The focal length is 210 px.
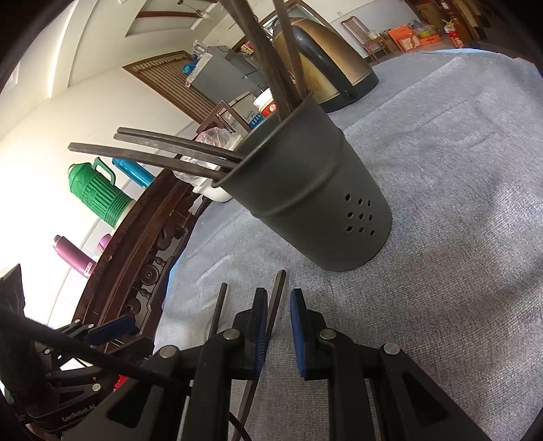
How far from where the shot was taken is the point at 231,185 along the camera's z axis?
96 mm

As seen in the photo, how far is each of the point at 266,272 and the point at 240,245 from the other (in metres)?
0.097

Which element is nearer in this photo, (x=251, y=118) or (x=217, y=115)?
(x=217, y=115)

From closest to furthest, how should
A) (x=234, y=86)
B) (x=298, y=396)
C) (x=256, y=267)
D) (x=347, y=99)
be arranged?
1. (x=298, y=396)
2. (x=256, y=267)
3. (x=347, y=99)
4. (x=234, y=86)

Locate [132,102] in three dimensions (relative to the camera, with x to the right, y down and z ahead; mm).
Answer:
(-1581, -1520, 1534)

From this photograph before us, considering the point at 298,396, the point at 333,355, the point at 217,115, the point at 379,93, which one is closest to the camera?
the point at 333,355

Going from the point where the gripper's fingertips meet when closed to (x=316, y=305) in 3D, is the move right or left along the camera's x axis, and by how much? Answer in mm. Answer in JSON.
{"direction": "right", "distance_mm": 28}

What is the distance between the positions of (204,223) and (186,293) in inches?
9.18

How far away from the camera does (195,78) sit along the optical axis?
2134 mm

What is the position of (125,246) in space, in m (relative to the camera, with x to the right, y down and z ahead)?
(-0.399, 0.018, 0.455)

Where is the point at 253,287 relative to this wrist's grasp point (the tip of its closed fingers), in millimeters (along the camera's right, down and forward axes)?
(-23, 13, 81)

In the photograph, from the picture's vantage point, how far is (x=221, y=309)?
0.742ft

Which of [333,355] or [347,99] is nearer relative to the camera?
[333,355]

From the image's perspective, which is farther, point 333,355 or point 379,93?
point 379,93

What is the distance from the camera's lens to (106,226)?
1.167m

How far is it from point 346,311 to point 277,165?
0.312ft

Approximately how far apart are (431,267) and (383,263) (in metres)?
0.034

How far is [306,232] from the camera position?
4.51 inches

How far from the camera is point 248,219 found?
32.1cm

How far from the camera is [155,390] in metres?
0.047

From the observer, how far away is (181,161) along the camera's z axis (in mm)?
110

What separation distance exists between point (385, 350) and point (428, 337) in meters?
0.032

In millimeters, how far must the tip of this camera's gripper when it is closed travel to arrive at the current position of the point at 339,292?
42

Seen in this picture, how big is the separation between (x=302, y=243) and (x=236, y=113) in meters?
1.577

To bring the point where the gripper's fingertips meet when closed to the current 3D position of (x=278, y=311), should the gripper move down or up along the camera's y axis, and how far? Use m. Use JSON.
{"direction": "down", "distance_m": 0.023}

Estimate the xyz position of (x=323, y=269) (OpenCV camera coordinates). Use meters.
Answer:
(0.037, 0.023, 0.155)

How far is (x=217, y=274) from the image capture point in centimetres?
29.4
